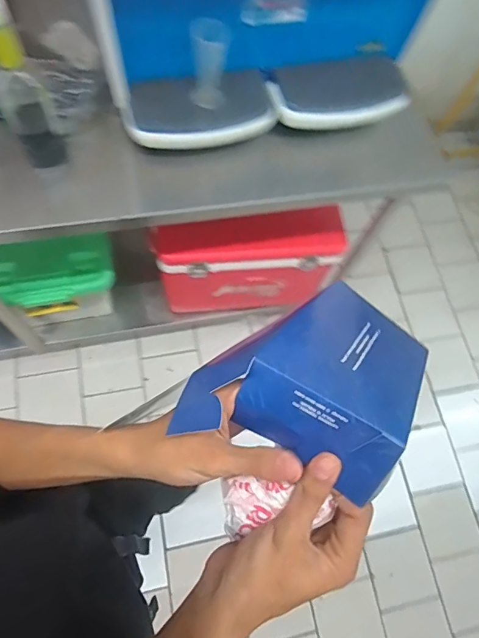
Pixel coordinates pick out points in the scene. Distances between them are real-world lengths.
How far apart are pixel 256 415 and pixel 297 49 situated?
0.754 meters

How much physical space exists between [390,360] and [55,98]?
0.727 metres

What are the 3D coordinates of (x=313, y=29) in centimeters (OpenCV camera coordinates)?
(12.9, -50.5, 77.1)

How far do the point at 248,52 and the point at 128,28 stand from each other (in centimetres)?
22.3

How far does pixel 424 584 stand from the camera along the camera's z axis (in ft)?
4.307

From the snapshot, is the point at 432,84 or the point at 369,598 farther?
the point at 432,84

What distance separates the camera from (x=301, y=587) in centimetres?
28.6

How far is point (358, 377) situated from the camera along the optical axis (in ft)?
1.024

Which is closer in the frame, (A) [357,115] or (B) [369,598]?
(A) [357,115]

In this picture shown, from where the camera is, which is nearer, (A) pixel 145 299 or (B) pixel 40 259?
(B) pixel 40 259

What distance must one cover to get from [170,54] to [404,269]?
127.2 centimetres

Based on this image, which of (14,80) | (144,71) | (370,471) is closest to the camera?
(370,471)

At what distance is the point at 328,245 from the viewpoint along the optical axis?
111.7cm

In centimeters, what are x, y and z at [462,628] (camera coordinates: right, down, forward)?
(65.0, 90.4, 129.0)

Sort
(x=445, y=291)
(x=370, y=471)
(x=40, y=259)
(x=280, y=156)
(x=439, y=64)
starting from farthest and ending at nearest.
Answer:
(x=445, y=291) > (x=439, y=64) > (x=40, y=259) > (x=280, y=156) > (x=370, y=471)

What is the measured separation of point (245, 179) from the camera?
0.836 m

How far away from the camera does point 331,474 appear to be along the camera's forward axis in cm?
29.0

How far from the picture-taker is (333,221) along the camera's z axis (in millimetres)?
1113

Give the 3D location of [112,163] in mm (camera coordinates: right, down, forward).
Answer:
(-234, -287, 816)

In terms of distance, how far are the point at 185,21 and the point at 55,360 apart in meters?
1.129

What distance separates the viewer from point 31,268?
1150 mm

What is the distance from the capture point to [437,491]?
142.5 centimetres

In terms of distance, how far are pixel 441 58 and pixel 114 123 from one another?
3.952ft
